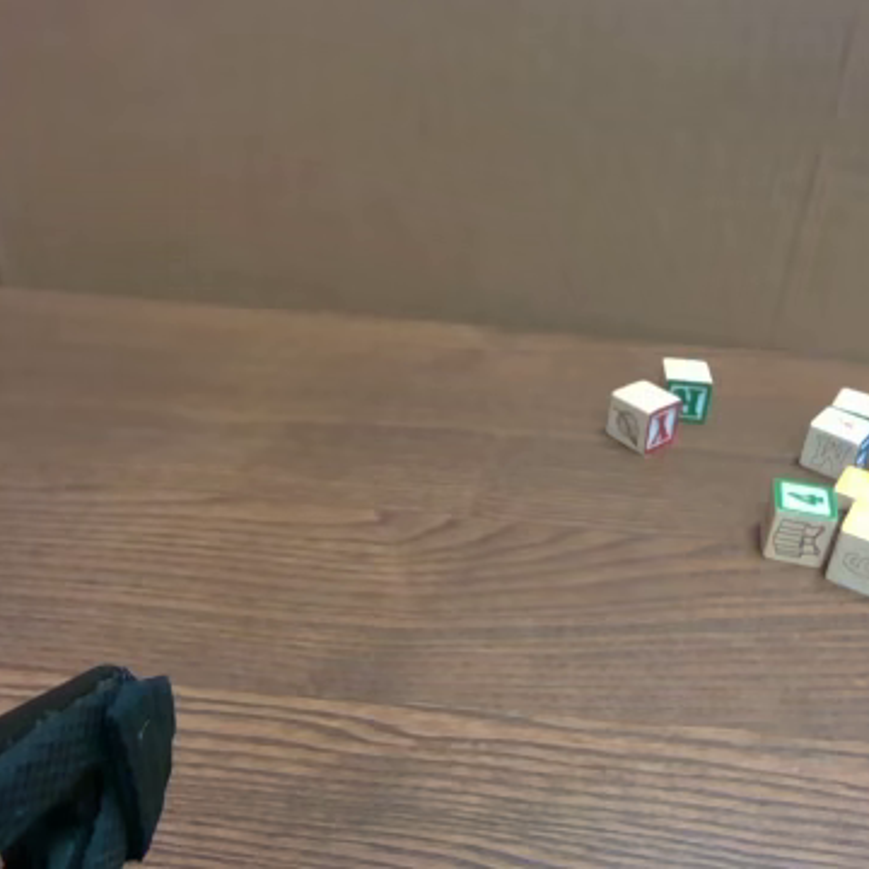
(1) 60 cm forward along the gripper axis — would that still leave it short of the white acorn cube at (643, 406)?
Solution: No
(2) Should the end effector go left or right so it's aligned with the white acorn cube at (643, 406)?
Solution: right
